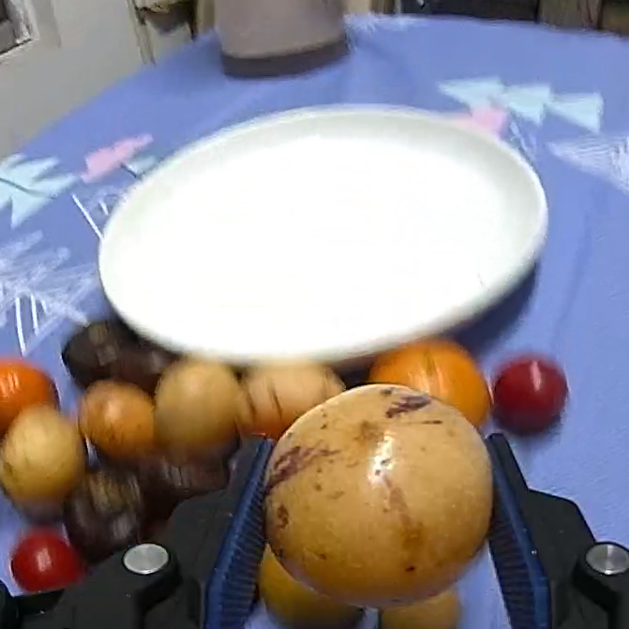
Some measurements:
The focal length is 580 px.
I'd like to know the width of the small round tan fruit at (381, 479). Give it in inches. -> That'd be about 1.6 in.
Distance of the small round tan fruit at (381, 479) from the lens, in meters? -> Looks like 0.090 m.
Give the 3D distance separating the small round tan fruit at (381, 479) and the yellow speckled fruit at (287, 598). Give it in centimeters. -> roughly 10.0 cm
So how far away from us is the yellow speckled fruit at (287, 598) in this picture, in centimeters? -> It's 16.3 cm away.
